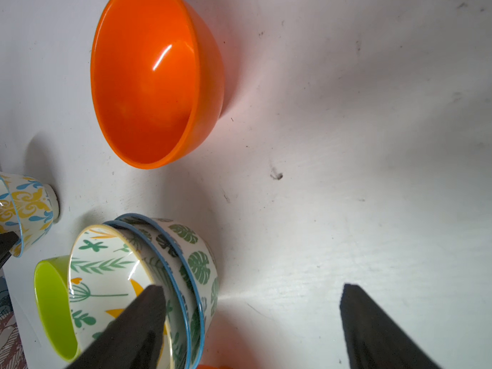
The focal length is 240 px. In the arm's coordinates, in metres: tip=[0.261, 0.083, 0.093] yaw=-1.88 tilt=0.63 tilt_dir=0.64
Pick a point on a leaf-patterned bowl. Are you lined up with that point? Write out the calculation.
Leaf-patterned bowl: at (185, 242)
Spot straight below the gripper: (315, 226)
Error right in the picture: about -0.082 m
Error up in the picture: about -0.014 m
Picture right, in the arm's axes = (cos(yaw), sin(yaw)) = (cos(-1.88), sin(-1.88)) = (-0.304, -0.953)
Picture up, in the arm's axes = (-sin(yaw), cos(yaw)) = (0.953, -0.304)
Move = error right * picture right + error up * picture up = -0.082 * (-0.304, -0.953) + (-0.014) * (0.953, -0.304) = (0.012, 0.082) m
Target = tip + move = (0.261, 0.083) + (0.012, 0.082) = (0.273, 0.165) m
Distance to move = sqrt(0.012^2 + 0.082^2) = 0.083 m
Lined up (within 0.02 m)? 0.083 >= 0.02, so no
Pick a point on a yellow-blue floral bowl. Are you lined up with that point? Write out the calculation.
Yellow-blue floral bowl: at (24, 201)
Spot straight below the gripper: (315, 226)
Error right in the picture: about -0.383 m
Error up in the picture: about -0.028 m (measured parallel to the ground, though from here the point appears above the landing spot)
Picture right, in the arm's axes = (cos(yaw), sin(yaw)) = (cos(-1.88), sin(-1.88)) = (-0.304, -0.953)
Picture up, in the arm's axes = (-sin(yaw), cos(yaw)) = (0.953, -0.304)
Move = error right * picture right + error up * picture up = -0.383 * (-0.304, -0.953) + (-0.028) * (0.953, -0.304) = (0.090, 0.374) m
Target = tip + move = (0.261, 0.083) + (0.090, 0.374) = (0.351, 0.457) m
Distance to move = sqrt(0.090^2 + 0.374^2) = 0.385 m
Lined up (within 0.02 m)? 0.385 >= 0.02, so no
